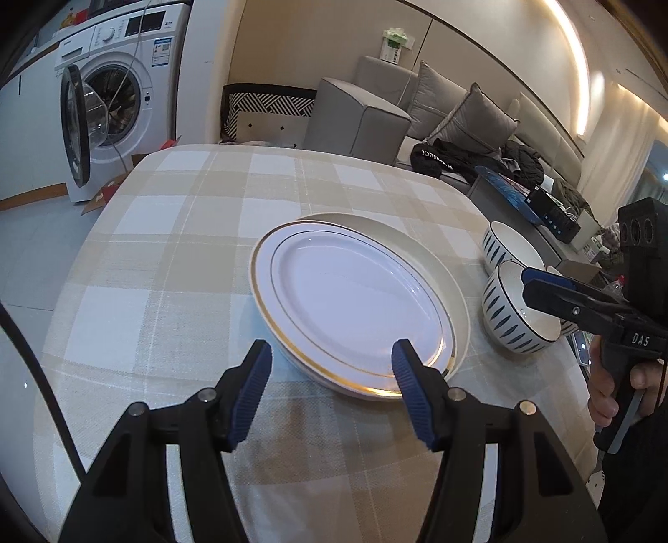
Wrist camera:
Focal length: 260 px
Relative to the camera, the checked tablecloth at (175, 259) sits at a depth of 8 in.
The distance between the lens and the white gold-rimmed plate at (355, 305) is 8 in.
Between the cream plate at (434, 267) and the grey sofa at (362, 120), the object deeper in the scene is the grey sofa.
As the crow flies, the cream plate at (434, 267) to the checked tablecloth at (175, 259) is 11 in.
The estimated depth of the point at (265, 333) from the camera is 8 in.
